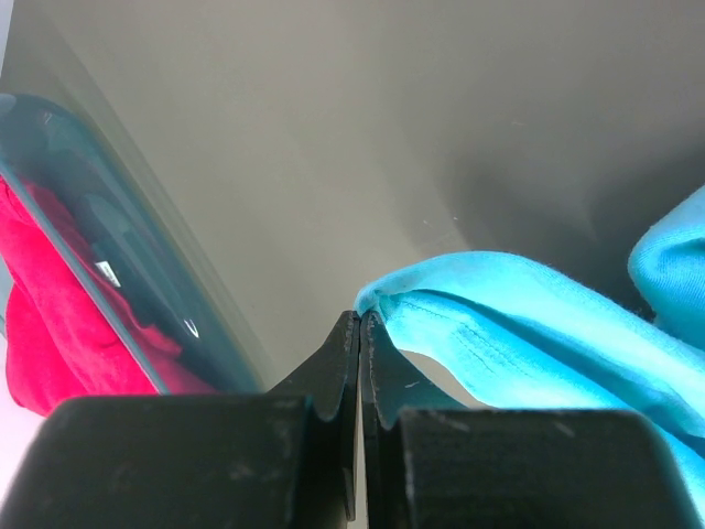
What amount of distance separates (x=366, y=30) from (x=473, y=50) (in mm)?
43

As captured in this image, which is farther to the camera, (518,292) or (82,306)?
(82,306)

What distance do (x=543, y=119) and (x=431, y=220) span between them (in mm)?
61

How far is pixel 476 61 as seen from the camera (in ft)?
0.49

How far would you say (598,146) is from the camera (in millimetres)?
141

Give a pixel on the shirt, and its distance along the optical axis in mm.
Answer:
(529,320), 145 mm

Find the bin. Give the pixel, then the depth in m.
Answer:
(132, 276), 0.357 m

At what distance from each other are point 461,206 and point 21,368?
0.42 meters

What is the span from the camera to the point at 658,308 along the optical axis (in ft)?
0.47

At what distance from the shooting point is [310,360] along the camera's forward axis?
9.9 centimetres

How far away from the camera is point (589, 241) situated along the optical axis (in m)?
0.16

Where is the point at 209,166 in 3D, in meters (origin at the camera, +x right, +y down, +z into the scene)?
(-0.087, -0.058, 0.253)

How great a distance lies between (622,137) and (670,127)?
0.01 meters

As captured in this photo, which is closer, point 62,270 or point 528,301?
point 528,301

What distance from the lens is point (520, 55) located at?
0.462ft

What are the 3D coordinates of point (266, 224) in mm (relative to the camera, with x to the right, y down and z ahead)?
(-53, -24, 249)

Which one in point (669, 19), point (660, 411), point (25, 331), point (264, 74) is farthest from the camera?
point (25, 331)

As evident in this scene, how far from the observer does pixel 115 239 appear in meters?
0.35

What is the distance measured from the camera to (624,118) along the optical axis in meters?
0.13
